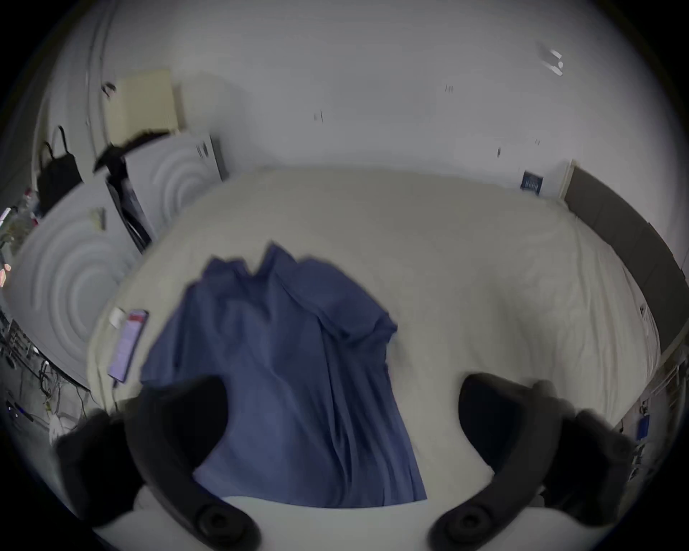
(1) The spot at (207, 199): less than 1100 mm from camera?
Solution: Yes
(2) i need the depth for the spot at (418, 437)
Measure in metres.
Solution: 0.18 m
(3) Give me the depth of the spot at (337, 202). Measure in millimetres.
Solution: 522 mm
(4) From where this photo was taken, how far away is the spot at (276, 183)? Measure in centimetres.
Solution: 65 cm
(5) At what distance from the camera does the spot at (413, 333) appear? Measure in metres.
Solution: 0.27 m
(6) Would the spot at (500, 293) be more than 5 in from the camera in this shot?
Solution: Yes
